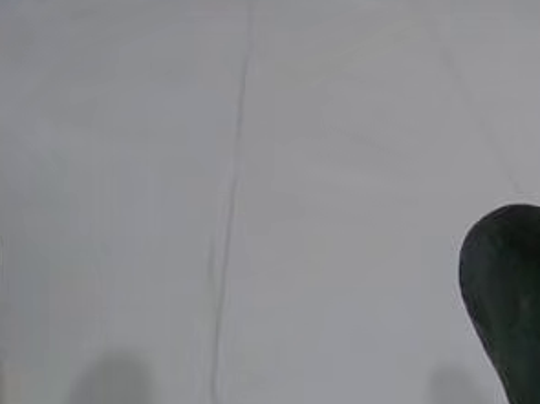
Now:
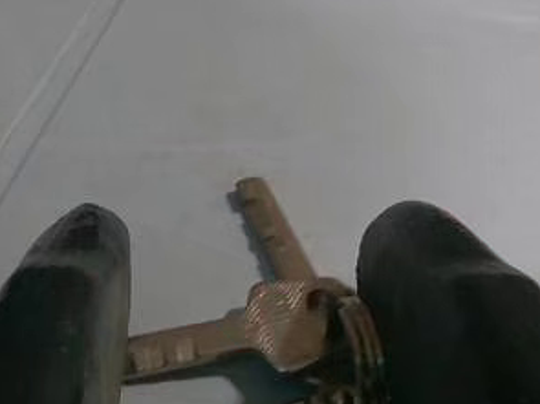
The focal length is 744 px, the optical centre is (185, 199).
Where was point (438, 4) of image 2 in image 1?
[138, 139]
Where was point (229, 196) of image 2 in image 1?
out of view
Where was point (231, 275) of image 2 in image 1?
out of view
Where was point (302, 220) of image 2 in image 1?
out of view
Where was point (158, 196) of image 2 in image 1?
out of view
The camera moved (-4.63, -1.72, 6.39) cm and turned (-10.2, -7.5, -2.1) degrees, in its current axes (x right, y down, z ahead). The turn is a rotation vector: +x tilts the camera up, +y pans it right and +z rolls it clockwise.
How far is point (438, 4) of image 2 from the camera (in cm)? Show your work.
Same point in image 1: (138, 139)
Lens distortion: small
Without the rotation = (138, 139) rotated by (10.2, 7.5, 2.1) degrees = (241, 2)
Parallax in x = 241 - 438 = -197 px
Pixels from centre = 241 - 185 = 56 px
Depth = (focal length * move right - pixels from centre * move ahead) / parallax = (744 * (-4.63) - 56 * 6.39) / (-197) = (-3444.72 - 357.84) / (-197) = -3802.56 / (-197) = 19.3 cm
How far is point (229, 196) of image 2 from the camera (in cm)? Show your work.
Same point in image 1: out of view, so can't triangulate
Depth ~ 13.2 cm
